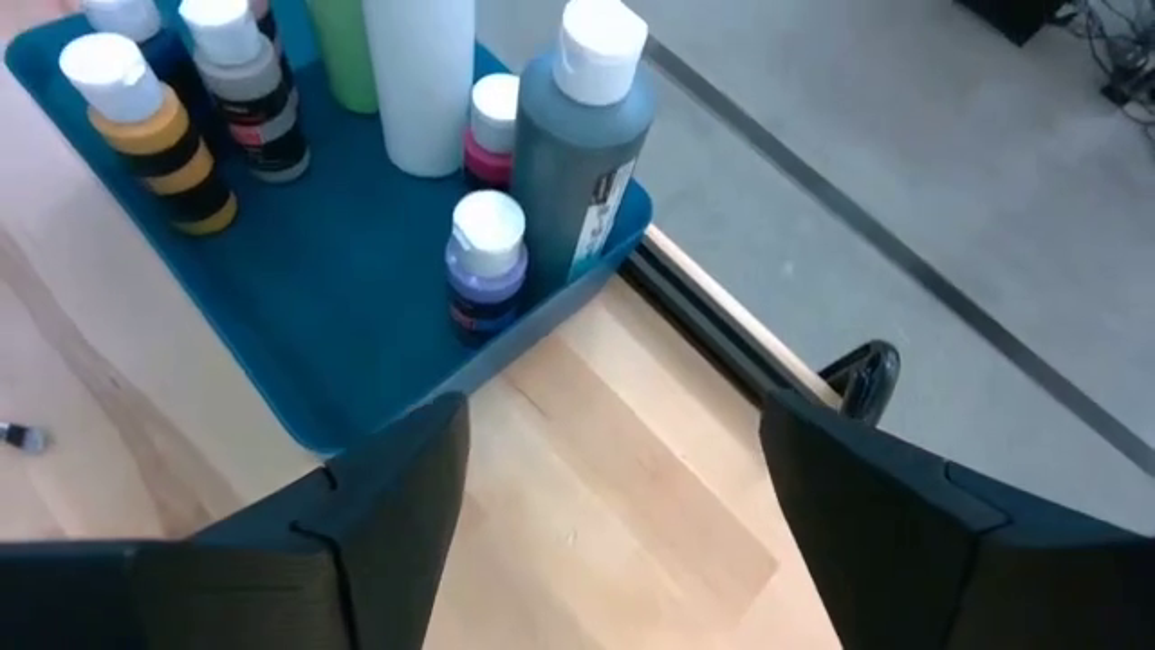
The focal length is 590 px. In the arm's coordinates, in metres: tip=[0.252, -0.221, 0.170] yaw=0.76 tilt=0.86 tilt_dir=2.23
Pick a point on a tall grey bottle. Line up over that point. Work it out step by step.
Tall grey bottle: at (587, 102)
Going straight down, the gripper lands at: (548, 549)
Error right in the image ≈ -0.002 m
Error up in the image ≈ 0.120 m
Image right, in the arm's axes = (cos(yaw), sin(yaw)) = (cos(0.76), sin(0.76)) = (0.725, 0.689)
Image up, in the arm's axes = (-sin(yaw), cos(yaw)) = (-0.689, 0.725)
Move = error right × image right + error up × image up = -0.002 × (0.725, 0.689) + 0.120 × (-0.689, 0.725) = (-0.084, 0.086) m
New position = tip + move = (0.252, -0.221) + (-0.084, 0.086) = (0.168, -0.135) m
Length of the move = √((-0.084)² + 0.086²) = 0.120 m
Lined up already (within 0.02 m)? 0.120 ≥ 0.02, so no
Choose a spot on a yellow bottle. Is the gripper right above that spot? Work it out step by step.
Yellow bottle: at (138, 116)
Going straight down, the gripper lands at: (548, 549)
Error right in the image ≈ -0.180 m
Error up in the image ≈ 0.150 m
Image right, in the arm's axes = (cos(yaw), sin(yaw)) = (cos(0.76), sin(0.76)) = (0.725, 0.689)
Image up, in the arm's axes = (-sin(yaw), cos(yaw)) = (-0.689, 0.725)
Move = error right × image right + error up × image up = -0.180 × (0.725, 0.689) + 0.150 × (-0.689, 0.725) = (-0.234, -0.015) m
New position = tip + move = (0.252, -0.221) + (-0.234, -0.015) = (0.018, -0.236) m
Length of the move = √((-0.234)² + (-0.015)²) = 0.234 m
Lined up (within 0.02 m)? 0.234 ≥ 0.02, so no
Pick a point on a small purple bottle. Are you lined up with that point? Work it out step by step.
Small purple bottle: at (488, 250)
Going straight down, the gripper lands at: (548, 549)
Error right in the image ≈ -0.033 m
Error up in the image ≈ 0.090 m
Image right, in the arm's axes = (cos(yaw), sin(yaw)) = (cos(0.76), sin(0.76)) = (0.725, 0.689)
Image up, in the arm's axes = (-sin(yaw), cos(yaw)) = (-0.689, 0.725)
Move = error right × image right + error up × image up = -0.033 × (0.725, 0.689) + 0.090 × (-0.689, 0.725) = (-0.086, 0.043) m
New position = tip + move = (0.252, -0.221) + (-0.086, 0.043) = (0.166, -0.178) m
Length of the move = √((-0.086)² + 0.043²) = 0.096 m
Lined up (within 0.02 m)? 0.096 ≥ 0.02, so no
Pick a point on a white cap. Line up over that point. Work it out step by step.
White cap: at (105, 69)
Going straight down, the gripper lands at: (548, 549)
Error right in the image ≈ -0.183 m
Error up in the image ≈ 0.153 m
Image right, in the arm's axes = (cos(yaw), sin(yaw)) = (cos(0.76), sin(0.76)) = (0.725, 0.689)
Image up, in the arm's axes = (-sin(yaw), cos(yaw)) = (-0.689, 0.725)
Move = error right × image right + error up × image up = -0.183 × (0.725, 0.689) + 0.153 × (-0.689, 0.725) = (-0.238, -0.015) m
New position = tip + move = (0.252, -0.221) + (-0.238, -0.015) = (0.014, -0.236) m
Length of the move = √((-0.238)² + (-0.015)²) = 0.238 m
Lined up already (within 0.02 m)? 0.238 ≥ 0.02, so no
